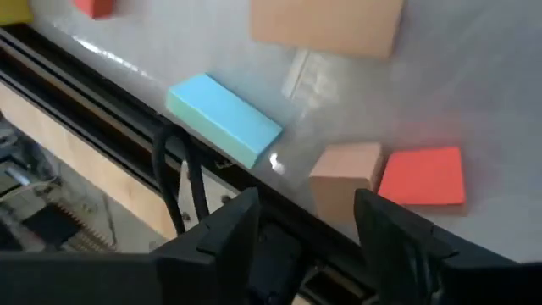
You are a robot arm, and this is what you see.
(1) Is the tan block at pixel [345, 172] narrow enough to fit between fingers that open to 0.014 meters? Return JSON.
Solution: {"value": false}
(2) Moving the tan block at pixel [345, 172] toward the teal block at pixel [201, 102]: is that a move to the left or to the right in this view? Return JSON.
Solution: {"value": "left"}
(3) Looking at this image, is the teal block at pixel [201, 102] narrow enough for a gripper whose fingers open to 0.06 meters? Return JSON.
Solution: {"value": true}
(4) Which side of the image would the red block at pixel [422, 179] move toward on its way to the teal block at pixel [201, 102], the left or the right? Return JSON.
Solution: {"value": "left"}
(5) Against the tan block at pixel [345, 172], is the teal block at pixel [201, 102] down or up in the picture? Return JSON.
Solution: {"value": "up"}
